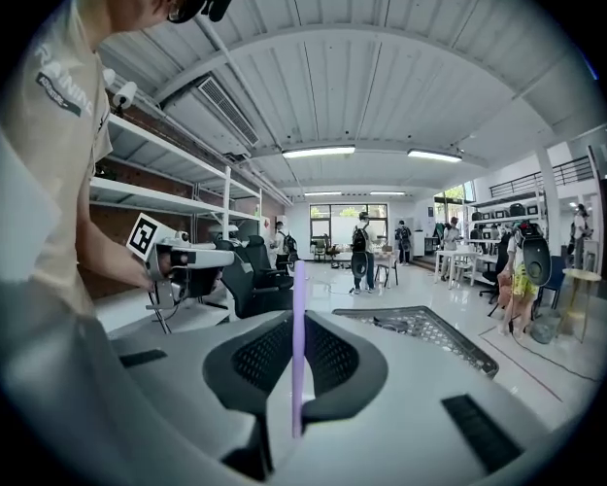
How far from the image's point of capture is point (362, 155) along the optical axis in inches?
109.07

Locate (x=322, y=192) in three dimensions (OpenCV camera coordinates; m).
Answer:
(0.625, -1.613, 4.567)

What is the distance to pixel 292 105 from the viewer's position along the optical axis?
5.174ft

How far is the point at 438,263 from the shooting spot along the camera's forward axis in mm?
2731

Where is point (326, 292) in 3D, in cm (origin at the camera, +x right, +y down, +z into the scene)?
(47.1, 99.6, 287.8)

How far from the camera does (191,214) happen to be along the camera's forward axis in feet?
5.630

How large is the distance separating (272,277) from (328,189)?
369.9cm

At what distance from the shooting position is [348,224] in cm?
491.7

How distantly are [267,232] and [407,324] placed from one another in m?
2.850

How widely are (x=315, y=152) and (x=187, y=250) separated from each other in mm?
2485

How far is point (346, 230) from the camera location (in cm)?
496.0

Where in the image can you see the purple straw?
(298, 285)

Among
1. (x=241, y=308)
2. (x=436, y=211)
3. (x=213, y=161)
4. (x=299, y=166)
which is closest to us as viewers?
(x=241, y=308)

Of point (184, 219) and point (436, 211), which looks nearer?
point (184, 219)

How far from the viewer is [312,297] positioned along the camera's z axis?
8.686 ft

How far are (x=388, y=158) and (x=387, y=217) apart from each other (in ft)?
7.918

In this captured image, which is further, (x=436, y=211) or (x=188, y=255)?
(x=436, y=211)

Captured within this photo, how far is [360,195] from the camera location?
4723mm
